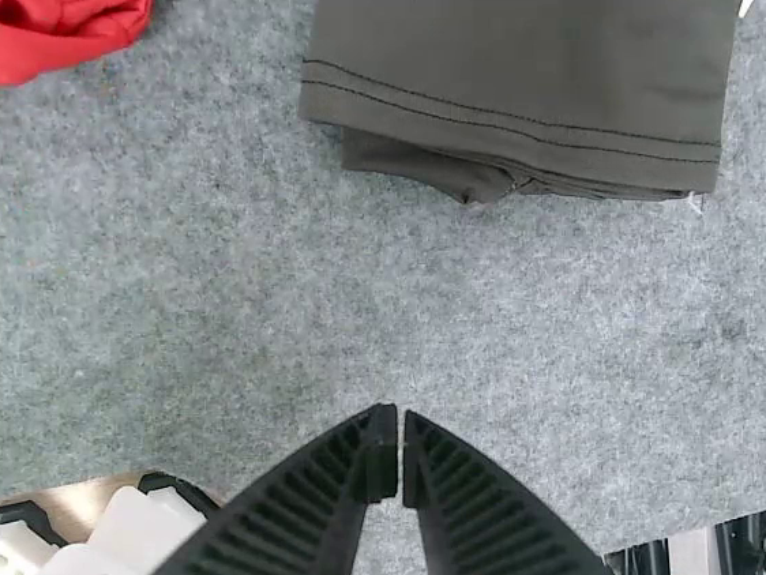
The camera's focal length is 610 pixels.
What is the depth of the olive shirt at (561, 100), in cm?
22.2
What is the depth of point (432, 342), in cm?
26.2
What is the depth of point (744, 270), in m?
0.289
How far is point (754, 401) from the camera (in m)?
0.306
